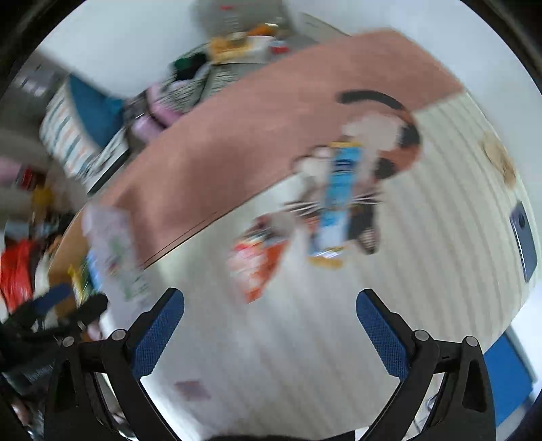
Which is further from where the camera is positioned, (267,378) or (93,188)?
(93,188)

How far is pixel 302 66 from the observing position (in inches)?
12.88

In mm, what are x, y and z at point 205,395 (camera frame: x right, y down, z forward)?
(-124, 325, 297)

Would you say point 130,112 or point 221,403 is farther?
point 130,112

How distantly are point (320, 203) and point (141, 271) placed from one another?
1.150 feet

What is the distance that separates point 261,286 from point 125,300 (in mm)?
256

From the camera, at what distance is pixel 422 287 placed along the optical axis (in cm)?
24.4

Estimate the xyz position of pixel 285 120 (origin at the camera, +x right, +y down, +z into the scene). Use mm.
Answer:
(28, -186, 320)

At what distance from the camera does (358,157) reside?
0.29 meters

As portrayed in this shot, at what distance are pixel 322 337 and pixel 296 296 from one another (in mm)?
76

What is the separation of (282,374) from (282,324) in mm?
93

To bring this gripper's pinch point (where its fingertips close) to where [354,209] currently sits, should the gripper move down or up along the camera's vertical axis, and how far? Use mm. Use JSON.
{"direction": "up", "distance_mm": 65}

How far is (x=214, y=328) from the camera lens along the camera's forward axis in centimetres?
30.7

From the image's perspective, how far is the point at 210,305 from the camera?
31.3cm

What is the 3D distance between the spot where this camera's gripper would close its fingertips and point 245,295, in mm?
188

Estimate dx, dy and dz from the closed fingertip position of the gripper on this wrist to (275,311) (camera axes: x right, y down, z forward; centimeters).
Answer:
(0.9, 8.4, 16.1)

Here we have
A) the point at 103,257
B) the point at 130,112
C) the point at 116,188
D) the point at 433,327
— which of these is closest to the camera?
the point at 433,327

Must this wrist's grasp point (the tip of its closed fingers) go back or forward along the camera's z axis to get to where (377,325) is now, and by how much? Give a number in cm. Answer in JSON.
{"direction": "back", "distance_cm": 5.0}

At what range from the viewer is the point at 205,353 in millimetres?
306

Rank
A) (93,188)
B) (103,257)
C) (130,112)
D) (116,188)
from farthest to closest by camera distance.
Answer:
1. (93,188)
2. (130,112)
3. (116,188)
4. (103,257)

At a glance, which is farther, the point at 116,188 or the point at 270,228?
the point at 116,188

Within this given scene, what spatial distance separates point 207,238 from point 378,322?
291 mm

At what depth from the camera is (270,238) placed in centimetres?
30.4

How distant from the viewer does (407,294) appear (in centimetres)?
25.0

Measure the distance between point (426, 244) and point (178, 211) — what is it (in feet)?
1.36

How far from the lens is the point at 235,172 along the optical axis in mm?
328

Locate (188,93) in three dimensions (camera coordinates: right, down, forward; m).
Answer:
(-0.372, -0.634, 0.766)
